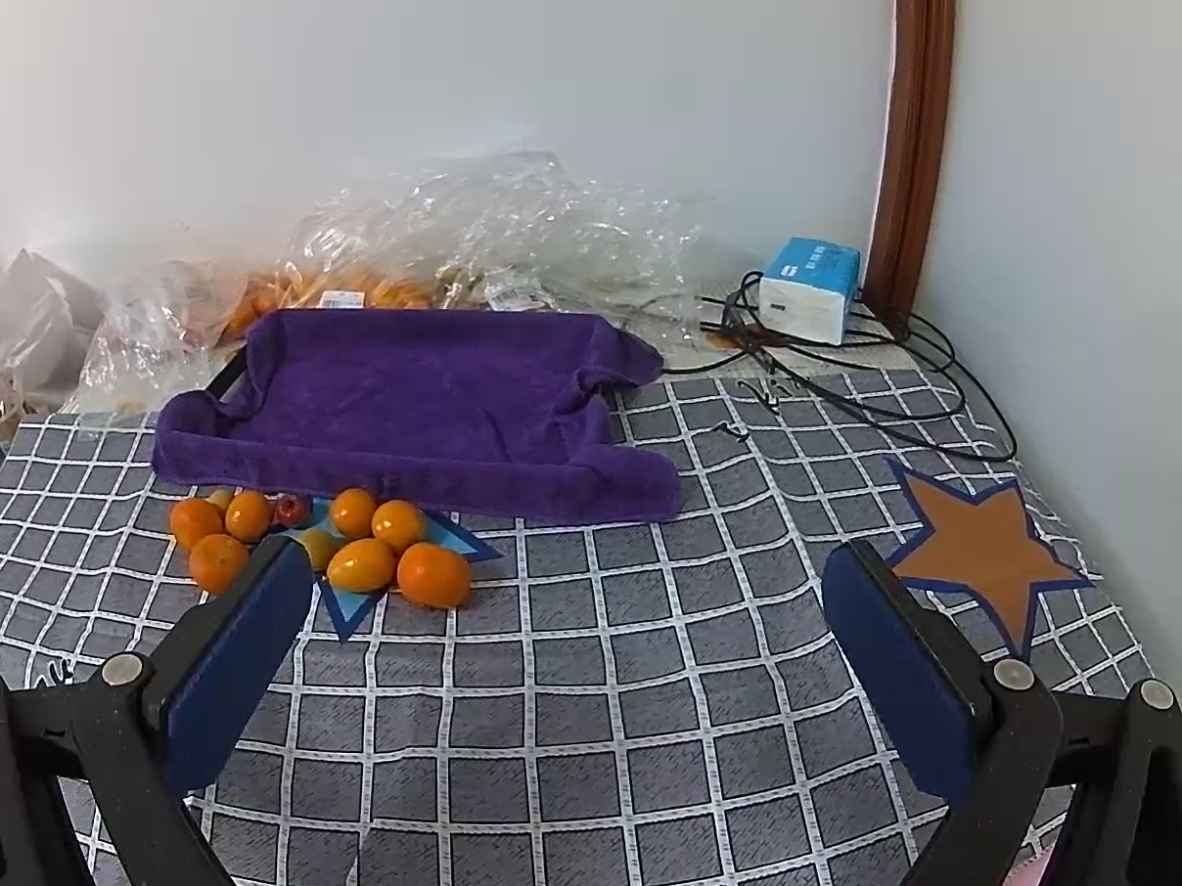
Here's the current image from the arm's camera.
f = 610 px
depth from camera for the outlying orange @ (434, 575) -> ~31.2 cm.
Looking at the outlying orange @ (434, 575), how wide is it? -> ~4.3 cm.
